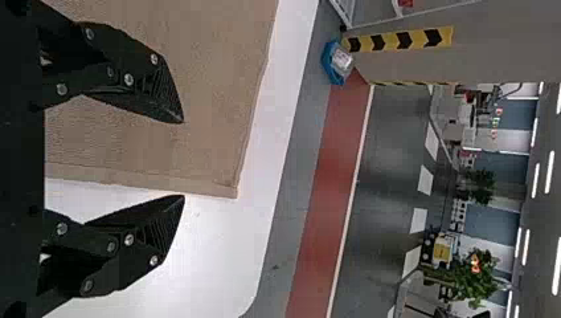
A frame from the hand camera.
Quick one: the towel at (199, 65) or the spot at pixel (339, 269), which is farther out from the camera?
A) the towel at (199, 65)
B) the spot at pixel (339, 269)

B

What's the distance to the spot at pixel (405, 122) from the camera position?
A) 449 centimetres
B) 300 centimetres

A

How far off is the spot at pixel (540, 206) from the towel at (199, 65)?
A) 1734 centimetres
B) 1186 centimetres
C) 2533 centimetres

B

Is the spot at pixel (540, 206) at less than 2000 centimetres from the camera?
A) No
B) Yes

B

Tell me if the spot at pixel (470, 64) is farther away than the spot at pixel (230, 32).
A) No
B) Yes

B

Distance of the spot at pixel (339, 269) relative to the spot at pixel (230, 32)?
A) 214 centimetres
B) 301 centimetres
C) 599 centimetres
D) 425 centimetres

B

